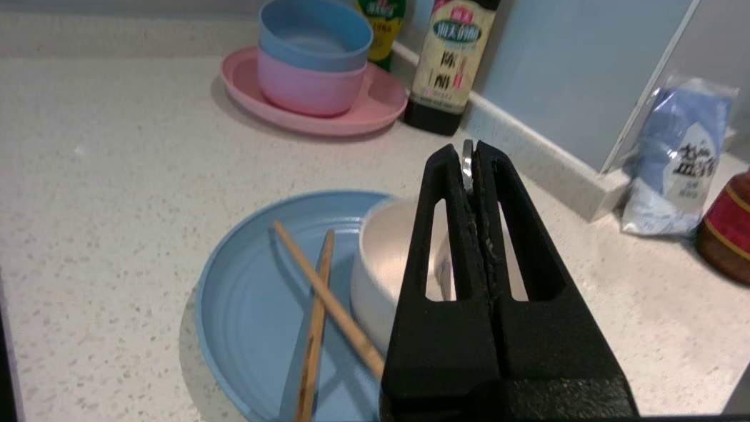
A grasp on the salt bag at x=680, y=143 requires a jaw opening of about 76 millimetres.
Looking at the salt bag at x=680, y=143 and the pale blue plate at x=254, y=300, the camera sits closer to the pale blue plate.
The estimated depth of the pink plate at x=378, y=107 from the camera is 542 millimetres.
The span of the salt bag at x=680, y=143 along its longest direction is 160 millimetres.
